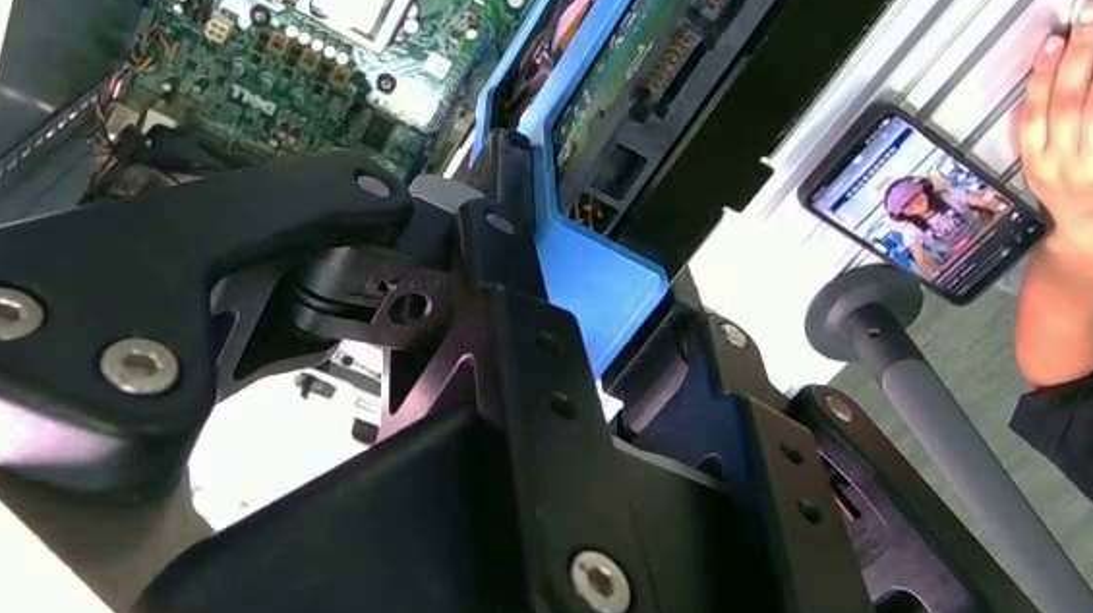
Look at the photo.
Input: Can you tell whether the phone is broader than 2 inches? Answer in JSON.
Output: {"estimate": true}
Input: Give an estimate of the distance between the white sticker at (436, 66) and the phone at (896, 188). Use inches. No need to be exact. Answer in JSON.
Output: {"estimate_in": 12}
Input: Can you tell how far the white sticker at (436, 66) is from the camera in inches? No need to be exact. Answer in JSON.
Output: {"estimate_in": 17}
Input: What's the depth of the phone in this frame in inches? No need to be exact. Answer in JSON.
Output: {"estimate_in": 19}
